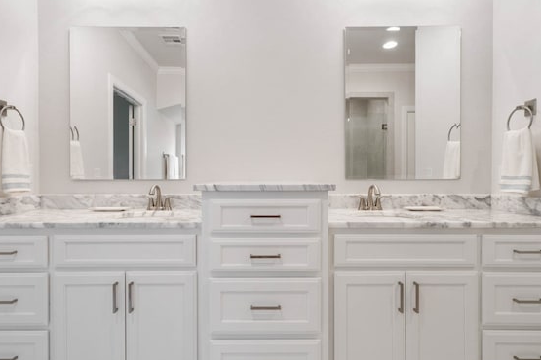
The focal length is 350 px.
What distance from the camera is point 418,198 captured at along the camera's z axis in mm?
2052

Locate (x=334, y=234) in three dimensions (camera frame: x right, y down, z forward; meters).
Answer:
(0.28, 0.23, 1.51)

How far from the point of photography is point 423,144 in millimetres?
2040

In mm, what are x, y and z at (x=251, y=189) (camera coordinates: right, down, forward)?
(-80, 37, 1433)

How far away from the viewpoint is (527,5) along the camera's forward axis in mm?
1782

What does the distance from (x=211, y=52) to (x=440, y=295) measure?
67.6 inches

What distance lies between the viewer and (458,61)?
2.05 metres

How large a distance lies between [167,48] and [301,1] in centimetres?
83

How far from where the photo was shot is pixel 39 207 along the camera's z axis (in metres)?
2.02

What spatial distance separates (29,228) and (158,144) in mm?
779

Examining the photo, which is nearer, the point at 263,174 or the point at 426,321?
the point at 426,321

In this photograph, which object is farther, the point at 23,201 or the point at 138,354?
the point at 23,201

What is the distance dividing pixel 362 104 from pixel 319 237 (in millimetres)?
941

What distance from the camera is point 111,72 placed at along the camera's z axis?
6.62ft

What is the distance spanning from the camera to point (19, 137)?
1.74 meters

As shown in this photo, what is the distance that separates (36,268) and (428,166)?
2.04 metres

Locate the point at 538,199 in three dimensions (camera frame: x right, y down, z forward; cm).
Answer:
(132, 10, 175)

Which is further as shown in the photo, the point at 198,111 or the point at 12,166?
the point at 198,111

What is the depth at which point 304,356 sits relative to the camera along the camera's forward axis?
1472 millimetres

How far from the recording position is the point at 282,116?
2.06 meters

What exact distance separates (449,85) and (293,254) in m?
1.41
